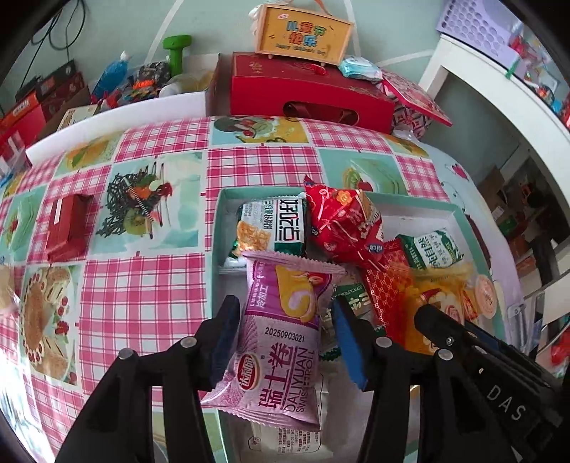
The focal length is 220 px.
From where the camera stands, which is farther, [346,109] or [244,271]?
[346,109]

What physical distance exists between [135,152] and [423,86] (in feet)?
2.43

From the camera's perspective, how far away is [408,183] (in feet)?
0.84

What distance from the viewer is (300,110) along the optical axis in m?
0.33

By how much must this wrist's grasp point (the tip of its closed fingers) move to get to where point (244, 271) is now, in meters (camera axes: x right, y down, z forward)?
(-0.027, -0.017, 0.019)

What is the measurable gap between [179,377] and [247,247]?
100 mm

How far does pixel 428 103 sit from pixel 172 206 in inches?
23.50

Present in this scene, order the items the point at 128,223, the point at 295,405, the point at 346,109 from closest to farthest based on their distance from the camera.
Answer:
the point at 295,405 < the point at 128,223 < the point at 346,109

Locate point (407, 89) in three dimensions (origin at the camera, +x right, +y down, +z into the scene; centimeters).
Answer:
(29.8, -37.9, 36.6)

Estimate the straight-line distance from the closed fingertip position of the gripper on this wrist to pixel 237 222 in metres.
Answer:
0.07

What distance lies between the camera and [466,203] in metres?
0.27

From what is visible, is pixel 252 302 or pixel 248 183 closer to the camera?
pixel 252 302

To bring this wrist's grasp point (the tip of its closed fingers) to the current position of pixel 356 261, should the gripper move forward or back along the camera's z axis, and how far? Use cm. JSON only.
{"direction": "forward", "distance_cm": 2.2}

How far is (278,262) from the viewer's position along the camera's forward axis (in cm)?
12.6

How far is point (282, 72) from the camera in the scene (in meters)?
0.31

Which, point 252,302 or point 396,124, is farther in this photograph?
point 396,124

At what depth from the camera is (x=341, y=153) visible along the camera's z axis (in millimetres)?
246

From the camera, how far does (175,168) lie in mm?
202

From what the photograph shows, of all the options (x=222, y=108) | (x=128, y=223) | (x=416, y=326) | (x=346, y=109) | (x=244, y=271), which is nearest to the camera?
(x=416, y=326)

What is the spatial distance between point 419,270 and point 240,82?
0.36m

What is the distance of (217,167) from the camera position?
21.1 cm

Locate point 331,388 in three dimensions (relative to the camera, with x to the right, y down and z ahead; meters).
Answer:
(0.035, 0.104, 0.131)

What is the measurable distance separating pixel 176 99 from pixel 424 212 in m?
0.36

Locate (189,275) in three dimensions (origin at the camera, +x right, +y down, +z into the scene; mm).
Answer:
(-75, 24, 161)

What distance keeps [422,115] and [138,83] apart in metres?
0.70

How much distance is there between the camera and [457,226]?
0.732 feet

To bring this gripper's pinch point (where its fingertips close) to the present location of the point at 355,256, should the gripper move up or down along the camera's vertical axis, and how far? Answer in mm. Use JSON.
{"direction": "up", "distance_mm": 27}
